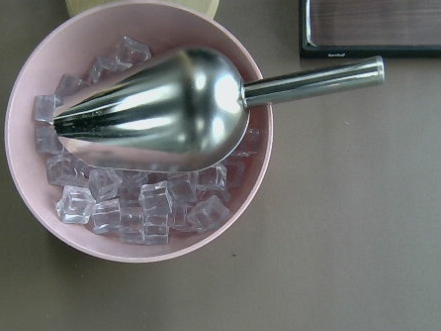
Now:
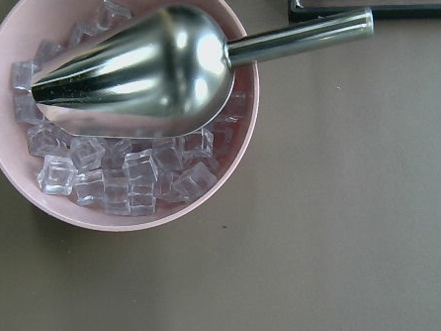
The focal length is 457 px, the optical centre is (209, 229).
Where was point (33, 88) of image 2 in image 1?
[54, 121]
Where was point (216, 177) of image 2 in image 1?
[228, 210]
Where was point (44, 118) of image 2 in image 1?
[63, 149]
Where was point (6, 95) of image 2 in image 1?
[28, 126]
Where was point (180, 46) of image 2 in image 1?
[199, 87]
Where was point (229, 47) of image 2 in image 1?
[246, 89]
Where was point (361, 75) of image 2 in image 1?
[368, 112]
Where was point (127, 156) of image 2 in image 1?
[143, 187]
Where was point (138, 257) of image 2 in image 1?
[150, 283]
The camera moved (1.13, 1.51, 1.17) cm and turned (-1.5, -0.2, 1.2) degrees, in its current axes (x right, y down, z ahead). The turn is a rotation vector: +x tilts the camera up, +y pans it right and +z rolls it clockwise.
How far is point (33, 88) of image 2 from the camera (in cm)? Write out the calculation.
In image 1: (54, 121)
Lens distortion: small
Without the rotation = (54, 121) rotated by (1.5, 0.2, -1.2) degrees = (52, 112)
Disparity in y = 112 - 88 = 24 px
Pixels from centre = 112 - 229 = -117 px
Depth = (focal length * move down - pixels from centre * move ahead) / disparity = (457 * 1.51 - (-117) * 1.17) / 24 = (690.07 - (-136.89)) / 24 = 826.96 / 24 = 34.5 cm
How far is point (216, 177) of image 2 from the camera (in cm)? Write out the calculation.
In image 1: (228, 210)
Lens distortion: small
Without the rotation = (228, 210) rotated by (1.5, 0.2, -1.2) degrees = (229, 198)
Disparity in y = 198 - 177 = 21 px
Pixels from centre = 198 - 229 = -31 px
Depth = (focal length * move down - pixels from centre * move ahead) / disparity = (457 * 1.51 - (-31) * 1.17) / 21 = (690.07 - (-36.27)) / 21 = 726.34 / 21 = 34.6 cm
